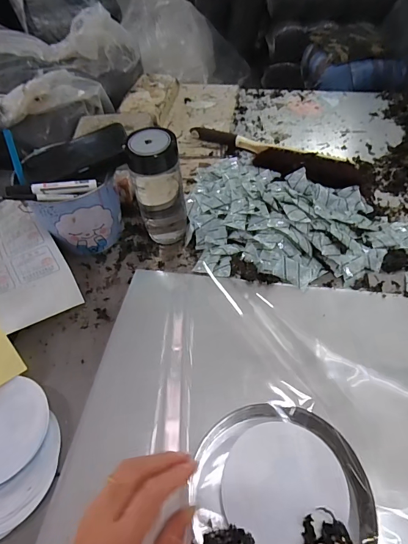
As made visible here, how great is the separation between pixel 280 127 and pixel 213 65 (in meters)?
1.492

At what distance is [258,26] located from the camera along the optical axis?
6.492 feet

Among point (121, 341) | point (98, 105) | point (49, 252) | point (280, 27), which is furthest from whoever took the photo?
point (280, 27)

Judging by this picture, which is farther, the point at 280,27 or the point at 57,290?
the point at 280,27

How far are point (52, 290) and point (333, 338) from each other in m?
0.424

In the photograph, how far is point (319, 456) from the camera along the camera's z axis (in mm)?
348

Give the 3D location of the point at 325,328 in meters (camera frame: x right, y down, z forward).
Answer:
(0.175, 0.082, 0.501)

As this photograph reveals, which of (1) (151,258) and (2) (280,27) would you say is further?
(2) (280,27)

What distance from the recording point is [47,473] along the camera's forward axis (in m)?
0.400

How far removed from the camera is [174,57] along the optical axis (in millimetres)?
1896

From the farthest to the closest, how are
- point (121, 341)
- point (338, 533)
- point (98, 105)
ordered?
point (98, 105) > point (121, 341) > point (338, 533)

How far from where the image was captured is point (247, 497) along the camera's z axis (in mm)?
333

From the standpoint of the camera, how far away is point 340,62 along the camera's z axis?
1346 millimetres

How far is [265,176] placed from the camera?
655 millimetres

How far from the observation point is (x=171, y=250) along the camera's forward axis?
605 mm

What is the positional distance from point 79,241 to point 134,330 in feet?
0.598

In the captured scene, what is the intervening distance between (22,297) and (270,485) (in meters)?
0.412

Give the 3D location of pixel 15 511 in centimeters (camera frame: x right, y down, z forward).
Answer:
(-20.7, 26.3, 38.1)

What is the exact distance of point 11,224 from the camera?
0.601 meters

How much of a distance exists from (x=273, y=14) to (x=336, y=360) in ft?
6.935

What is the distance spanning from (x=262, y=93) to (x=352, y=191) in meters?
0.436

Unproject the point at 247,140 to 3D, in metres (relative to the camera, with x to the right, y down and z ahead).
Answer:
(0.091, -0.277, 0.732)

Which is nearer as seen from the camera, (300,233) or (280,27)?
(300,233)
